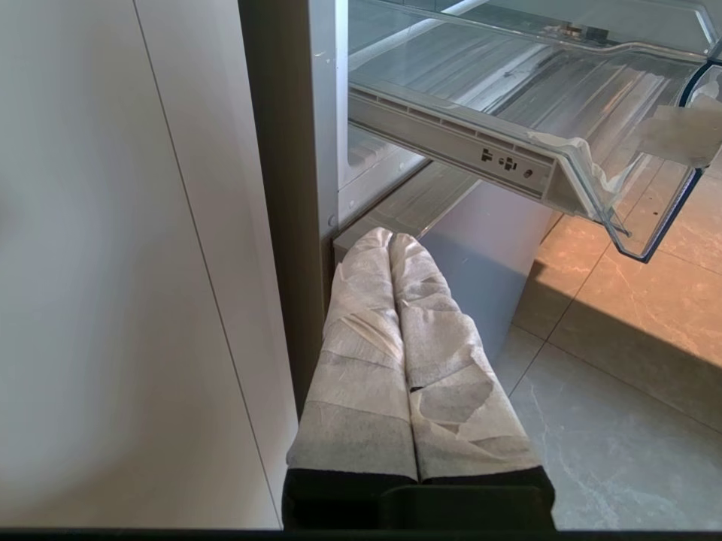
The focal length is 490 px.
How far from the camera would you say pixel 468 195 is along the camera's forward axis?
0.523m

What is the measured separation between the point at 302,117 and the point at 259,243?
10.9 centimetres

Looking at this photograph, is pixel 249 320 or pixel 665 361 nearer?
pixel 249 320

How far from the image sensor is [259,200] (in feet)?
1.243

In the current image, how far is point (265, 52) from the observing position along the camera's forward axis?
0.330 m

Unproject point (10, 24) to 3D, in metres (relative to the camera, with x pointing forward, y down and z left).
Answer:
(0.196, -0.101, 0.144)

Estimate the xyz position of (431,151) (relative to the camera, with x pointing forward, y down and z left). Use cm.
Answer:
(40.8, -9.9, -5.7)

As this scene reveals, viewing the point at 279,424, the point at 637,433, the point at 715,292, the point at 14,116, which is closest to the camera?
the point at 14,116

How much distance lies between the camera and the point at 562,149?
0.342m

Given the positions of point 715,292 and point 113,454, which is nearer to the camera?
point 113,454

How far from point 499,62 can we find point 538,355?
940 mm

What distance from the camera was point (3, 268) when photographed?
0.781 feet

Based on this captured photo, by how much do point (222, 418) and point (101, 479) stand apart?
12.5 centimetres

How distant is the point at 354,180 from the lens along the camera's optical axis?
0.448 meters

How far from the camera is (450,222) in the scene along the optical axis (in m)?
0.505

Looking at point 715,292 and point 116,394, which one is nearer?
point 116,394

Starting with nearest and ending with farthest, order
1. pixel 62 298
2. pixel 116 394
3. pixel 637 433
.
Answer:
pixel 62 298 → pixel 116 394 → pixel 637 433

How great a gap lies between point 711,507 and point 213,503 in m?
1.106

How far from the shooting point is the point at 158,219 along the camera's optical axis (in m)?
0.303

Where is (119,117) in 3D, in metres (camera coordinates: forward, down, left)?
(0.252, -0.080, 0.126)

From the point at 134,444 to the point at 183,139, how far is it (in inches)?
9.81

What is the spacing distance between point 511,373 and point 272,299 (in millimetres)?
995

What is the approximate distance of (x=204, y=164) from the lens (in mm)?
315
